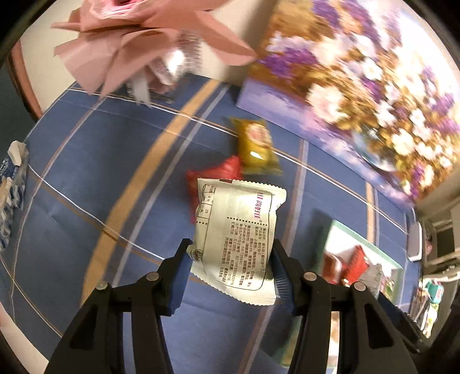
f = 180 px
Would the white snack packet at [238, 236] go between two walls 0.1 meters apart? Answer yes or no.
Yes
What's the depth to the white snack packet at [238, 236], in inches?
4.1 inches
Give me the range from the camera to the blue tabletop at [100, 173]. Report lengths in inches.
8.6 inches
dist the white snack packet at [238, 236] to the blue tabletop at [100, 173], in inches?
9.5 inches
